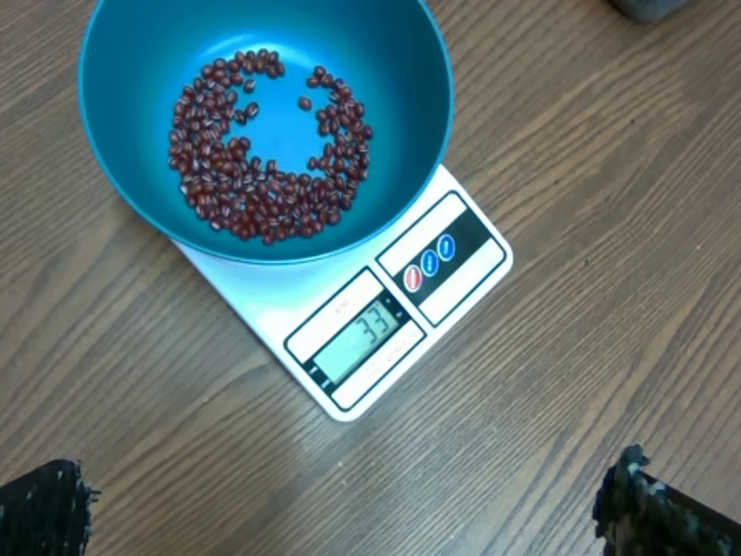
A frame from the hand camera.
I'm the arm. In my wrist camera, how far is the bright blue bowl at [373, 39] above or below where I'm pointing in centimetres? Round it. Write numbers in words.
seven centimetres up
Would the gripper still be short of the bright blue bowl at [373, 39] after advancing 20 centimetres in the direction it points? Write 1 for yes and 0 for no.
1
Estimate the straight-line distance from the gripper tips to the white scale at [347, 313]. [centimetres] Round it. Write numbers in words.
twenty-two centimetres
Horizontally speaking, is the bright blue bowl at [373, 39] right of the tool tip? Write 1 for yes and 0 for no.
1
